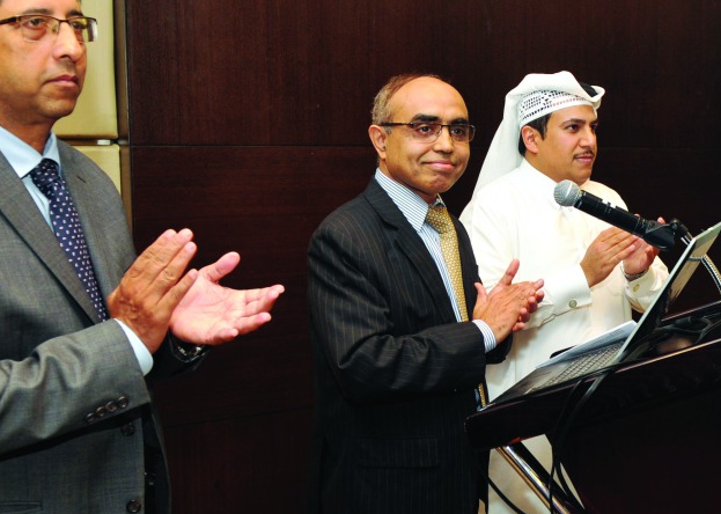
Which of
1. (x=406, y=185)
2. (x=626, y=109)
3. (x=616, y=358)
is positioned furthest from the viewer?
(x=626, y=109)

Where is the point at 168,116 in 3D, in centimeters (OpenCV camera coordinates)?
(-49, -37, 271)

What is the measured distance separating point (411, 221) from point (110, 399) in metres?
0.85

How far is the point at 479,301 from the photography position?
187 cm

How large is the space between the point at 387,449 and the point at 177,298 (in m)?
0.67

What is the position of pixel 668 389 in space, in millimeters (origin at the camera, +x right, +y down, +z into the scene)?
(372, 160, 1176)

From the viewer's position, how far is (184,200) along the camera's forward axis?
2743 mm

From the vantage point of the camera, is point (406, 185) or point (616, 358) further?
point (406, 185)

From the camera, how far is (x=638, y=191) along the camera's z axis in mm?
3424

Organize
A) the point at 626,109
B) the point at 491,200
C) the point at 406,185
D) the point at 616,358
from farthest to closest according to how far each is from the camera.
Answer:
the point at 626,109 > the point at 491,200 > the point at 406,185 > the point at 616,358

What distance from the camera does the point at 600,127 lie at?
11.0ft

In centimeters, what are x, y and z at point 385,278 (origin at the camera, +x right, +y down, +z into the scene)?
(5, 4, 188)

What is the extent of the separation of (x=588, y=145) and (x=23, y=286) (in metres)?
1.47

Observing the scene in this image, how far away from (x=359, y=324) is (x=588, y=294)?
61 cm

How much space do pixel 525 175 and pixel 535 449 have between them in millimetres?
663

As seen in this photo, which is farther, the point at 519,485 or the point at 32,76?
the point at 519,485

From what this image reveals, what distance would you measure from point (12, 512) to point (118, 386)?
8.7 inches

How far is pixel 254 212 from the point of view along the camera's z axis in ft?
9.33

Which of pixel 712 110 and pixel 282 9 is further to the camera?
pixel 712 110

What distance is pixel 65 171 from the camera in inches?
61.4

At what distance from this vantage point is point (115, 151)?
278 cm

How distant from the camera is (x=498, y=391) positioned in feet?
7.62

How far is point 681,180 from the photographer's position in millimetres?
3535
